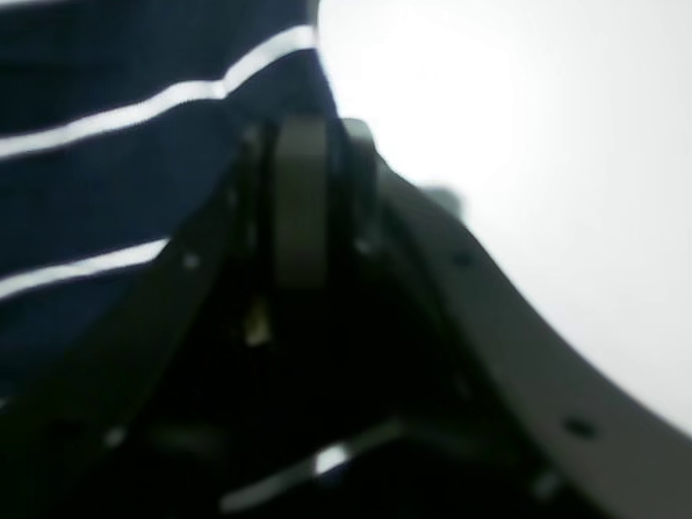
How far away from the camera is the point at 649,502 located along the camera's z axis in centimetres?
5.1

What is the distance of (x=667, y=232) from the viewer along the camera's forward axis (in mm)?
118

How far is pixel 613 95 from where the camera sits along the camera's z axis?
0.12 m

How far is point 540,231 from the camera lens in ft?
0.39

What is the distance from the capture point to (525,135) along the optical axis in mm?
118

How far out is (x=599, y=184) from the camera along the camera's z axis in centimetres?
11.8

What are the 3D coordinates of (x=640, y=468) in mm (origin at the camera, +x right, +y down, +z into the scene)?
(25, 18, 55)

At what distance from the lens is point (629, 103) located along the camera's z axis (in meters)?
0.12

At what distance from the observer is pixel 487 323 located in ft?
0.24

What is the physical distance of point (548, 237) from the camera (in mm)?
120

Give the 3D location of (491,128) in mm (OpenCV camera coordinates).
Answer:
(28, -25, 118)

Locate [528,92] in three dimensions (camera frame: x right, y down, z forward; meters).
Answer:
(0.035, -0.032, 0.117)
